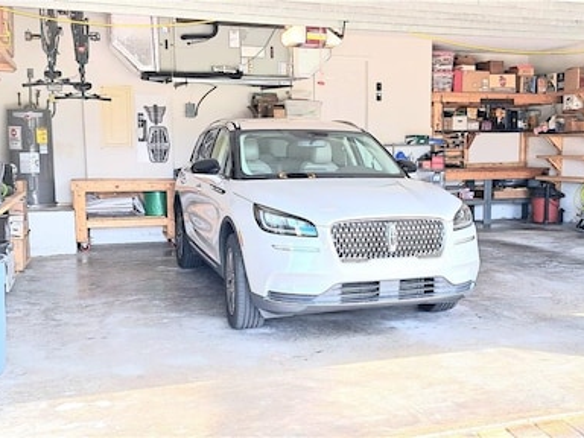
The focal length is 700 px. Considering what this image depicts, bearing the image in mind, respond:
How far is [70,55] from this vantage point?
29.3 feet

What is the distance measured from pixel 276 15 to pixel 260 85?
488cm

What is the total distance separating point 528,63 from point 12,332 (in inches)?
390

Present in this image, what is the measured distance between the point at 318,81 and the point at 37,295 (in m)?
5.22

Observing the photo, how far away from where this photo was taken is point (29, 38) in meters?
8.54

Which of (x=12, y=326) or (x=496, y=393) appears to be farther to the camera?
(x=12, y=326)

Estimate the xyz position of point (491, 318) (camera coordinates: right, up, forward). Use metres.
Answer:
(1.43, -0.72, 4.94)

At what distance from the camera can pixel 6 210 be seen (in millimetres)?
6396

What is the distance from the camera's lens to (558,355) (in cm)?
406

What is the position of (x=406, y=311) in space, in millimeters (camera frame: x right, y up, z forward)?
(860, -689, 5213)

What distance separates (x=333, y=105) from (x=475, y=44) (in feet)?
8.47

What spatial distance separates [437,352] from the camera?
165 inches

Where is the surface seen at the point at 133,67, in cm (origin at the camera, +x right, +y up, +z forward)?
(-195, 187, 892)

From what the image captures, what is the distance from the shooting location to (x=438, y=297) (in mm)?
4495

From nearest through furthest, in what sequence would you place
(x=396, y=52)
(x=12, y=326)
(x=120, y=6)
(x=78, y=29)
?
(x=120, y=6) → (x=12, y=326) → (x=78, y=29) → (x=396, y=52)

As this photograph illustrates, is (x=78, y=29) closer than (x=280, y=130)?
No

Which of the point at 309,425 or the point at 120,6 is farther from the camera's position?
the point at 120,6

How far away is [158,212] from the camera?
29.2ft

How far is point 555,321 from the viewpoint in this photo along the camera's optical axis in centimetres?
483

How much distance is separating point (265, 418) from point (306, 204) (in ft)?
5.18

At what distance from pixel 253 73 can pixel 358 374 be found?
5.32 m

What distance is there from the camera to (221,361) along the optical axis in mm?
4112

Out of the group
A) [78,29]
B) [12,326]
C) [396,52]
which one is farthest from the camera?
[396,52]
